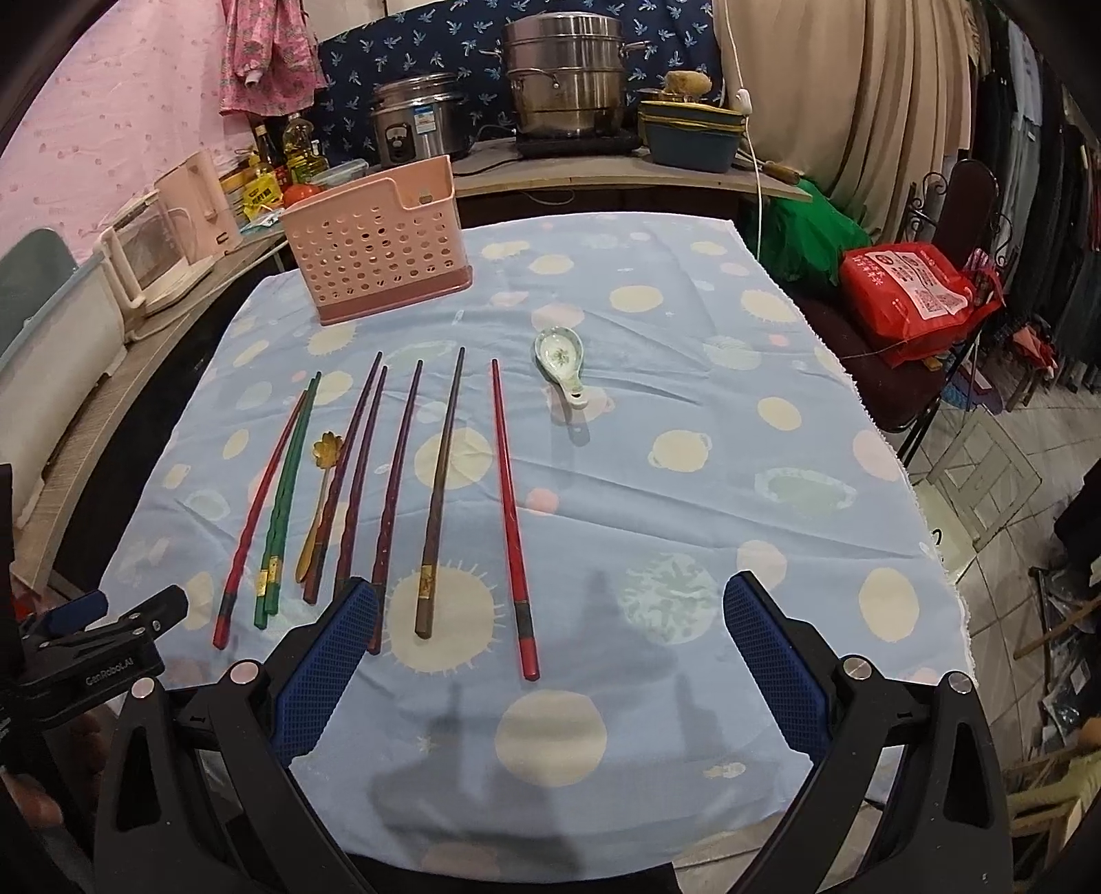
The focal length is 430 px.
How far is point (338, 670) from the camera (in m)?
0.081
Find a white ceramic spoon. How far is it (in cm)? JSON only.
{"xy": [561, 365], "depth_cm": 32.2}
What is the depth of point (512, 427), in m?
0.287
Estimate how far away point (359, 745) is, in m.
0.163
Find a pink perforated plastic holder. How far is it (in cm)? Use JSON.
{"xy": [379, 252], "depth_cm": 37.2}
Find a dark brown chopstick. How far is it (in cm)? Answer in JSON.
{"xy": [437, 496], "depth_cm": 25.3}
